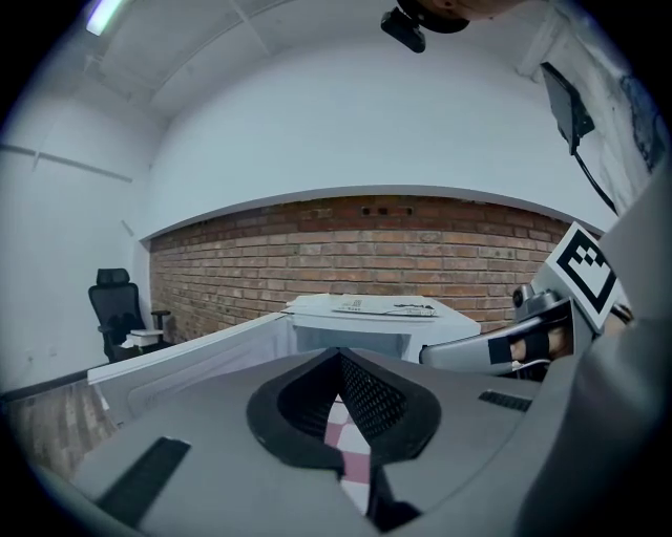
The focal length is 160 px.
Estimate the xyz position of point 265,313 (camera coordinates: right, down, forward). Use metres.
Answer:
(-0.378, 0.239, 0.796)

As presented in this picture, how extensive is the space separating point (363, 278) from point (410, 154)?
54.8 cm

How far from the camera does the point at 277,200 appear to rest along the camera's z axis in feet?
2.247

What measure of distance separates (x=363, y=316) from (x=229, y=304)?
88.7 cm

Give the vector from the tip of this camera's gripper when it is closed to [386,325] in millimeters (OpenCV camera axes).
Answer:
(100, 66, 204)

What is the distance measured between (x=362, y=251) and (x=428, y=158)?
1.545 feet

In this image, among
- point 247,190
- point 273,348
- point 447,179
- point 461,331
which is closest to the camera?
point 461,331

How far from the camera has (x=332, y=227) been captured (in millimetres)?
719

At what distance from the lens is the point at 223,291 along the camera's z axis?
0.867m

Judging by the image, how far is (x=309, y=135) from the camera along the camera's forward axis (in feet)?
1.976

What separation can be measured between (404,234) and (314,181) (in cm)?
44.0

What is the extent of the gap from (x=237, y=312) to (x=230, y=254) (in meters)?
0.348

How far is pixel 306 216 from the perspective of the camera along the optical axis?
0.747 m

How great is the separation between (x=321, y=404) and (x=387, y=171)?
67.2 centimetres

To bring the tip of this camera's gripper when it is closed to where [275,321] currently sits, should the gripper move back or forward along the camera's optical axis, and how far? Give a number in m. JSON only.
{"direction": "forward", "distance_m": 0.210}

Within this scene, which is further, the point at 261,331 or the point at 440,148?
the point at 440,148

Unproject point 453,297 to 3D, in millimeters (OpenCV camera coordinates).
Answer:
(518, 127, 603)

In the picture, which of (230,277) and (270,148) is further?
(230,277)

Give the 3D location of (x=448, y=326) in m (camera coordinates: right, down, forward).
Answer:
(0.219, 0.112, 0.259)

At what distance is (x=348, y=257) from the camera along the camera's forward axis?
27.70 inches

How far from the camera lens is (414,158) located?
50.7cm

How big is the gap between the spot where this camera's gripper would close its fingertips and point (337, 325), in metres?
0.239

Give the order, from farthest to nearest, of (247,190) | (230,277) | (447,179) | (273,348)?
(230,277) → (247,190) → (447,179) → (273,348)

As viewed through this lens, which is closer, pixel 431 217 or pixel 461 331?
pixel 461 331

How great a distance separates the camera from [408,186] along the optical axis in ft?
1.729

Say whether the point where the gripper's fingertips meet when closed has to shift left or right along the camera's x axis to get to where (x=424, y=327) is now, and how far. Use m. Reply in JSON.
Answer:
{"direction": "right", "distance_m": 0.179}

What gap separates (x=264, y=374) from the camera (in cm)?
6.5
